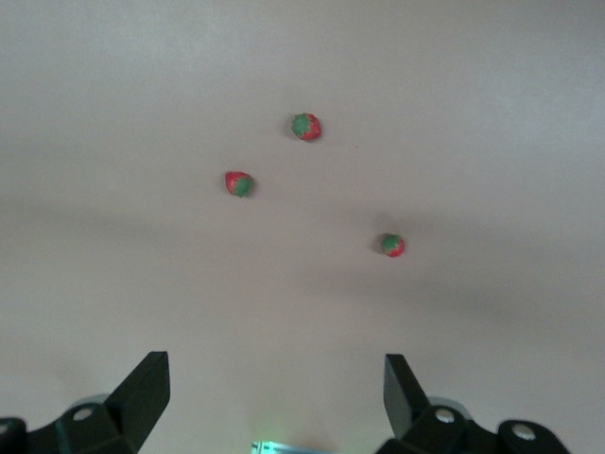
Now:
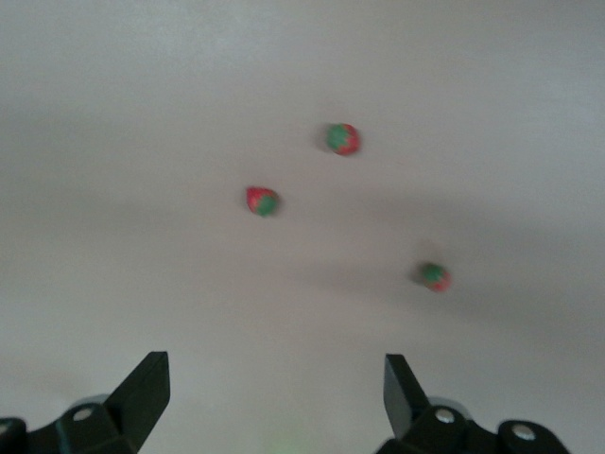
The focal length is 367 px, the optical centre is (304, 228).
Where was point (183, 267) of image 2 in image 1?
[171, 247]
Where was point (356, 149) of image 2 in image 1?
[318, 136]
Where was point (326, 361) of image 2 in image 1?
[302, 329]
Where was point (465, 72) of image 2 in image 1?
[405, 67]
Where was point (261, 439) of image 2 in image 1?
[247, 407]
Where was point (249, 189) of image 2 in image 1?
[227, 173]
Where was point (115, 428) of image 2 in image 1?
on the gripper
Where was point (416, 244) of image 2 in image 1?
[374, 217]
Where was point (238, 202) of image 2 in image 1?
[218, 186]
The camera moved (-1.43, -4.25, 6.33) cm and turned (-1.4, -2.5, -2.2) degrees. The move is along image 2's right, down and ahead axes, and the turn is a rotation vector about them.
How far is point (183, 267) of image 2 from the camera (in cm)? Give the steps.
In image 1: (171, 247)
Lens distortion: small
With the camera's turn undone = (171, 247) rotated by (1.4, 2.5, 2.2) degrees = (188, 233)
Shift in y = 233 - 267 = -34 px
Pixels from centre = 233 - 228 = 5 px
Depth = (focal length * move down - pixels from centre * move ahead) / shift = (367 * (-4.25) - 5 * 6.33) / (-34) = (-1559.75 - 31.65) / (-34) = -1591.4 / (-34) = 46.8 cm
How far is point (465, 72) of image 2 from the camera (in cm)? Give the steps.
In image 1: (405, 67)
Lens distortion: small
With the camera's turn undone = (405, 67) rotated by (1.4, 2.5, 2.2) degrees = (430, 58)
Shift in x = 430 - 465 = -35 px
Pixels from centre = 430 - 304 = 126 px
Depth = (focal length * move right - pixels from centre * move ahead) / shift = (367 * (-1.43) - 126 * 6.33) / (-35) = (-524.81 - 797.58) / (-35) = -1322.39 / (-35) = 37.8 cm
